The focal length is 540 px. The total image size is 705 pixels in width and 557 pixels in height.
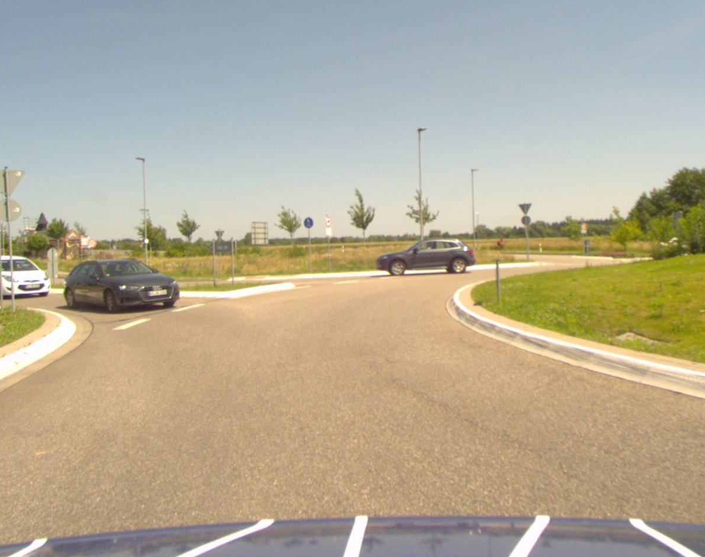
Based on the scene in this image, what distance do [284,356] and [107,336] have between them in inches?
195

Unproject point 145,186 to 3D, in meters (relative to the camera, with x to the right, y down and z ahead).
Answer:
(-14.72, -6.58, 38.18)

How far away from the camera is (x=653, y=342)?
8.11 meters

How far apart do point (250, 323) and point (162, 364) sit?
3.88 meters

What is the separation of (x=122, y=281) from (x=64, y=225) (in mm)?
69272

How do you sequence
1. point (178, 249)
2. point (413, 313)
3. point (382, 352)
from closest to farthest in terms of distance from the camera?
point (382, 352), point (413, 313), point (178, 249)

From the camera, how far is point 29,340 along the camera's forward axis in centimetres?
1014

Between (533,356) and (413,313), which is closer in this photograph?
(533,356)

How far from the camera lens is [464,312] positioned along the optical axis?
10.9 meters

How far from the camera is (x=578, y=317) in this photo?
938cm

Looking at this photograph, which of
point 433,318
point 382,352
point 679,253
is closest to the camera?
point 382,352

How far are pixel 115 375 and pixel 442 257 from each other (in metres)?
18.6

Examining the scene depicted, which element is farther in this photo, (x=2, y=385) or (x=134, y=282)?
(x=134, y=282)

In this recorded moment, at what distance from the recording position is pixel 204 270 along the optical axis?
37545mm

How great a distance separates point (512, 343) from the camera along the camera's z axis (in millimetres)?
7733

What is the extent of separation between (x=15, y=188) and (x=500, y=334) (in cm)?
1290

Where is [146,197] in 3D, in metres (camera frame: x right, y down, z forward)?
(-14.71, -5.82, 38.22)

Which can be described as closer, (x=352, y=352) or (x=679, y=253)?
(x=352, y=352)

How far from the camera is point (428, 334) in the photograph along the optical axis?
30.8 ft

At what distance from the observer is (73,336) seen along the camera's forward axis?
1135cm

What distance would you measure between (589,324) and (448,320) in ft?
9.39

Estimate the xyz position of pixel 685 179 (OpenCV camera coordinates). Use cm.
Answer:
(4537, -1362, 7156)

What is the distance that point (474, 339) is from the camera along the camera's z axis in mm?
8766
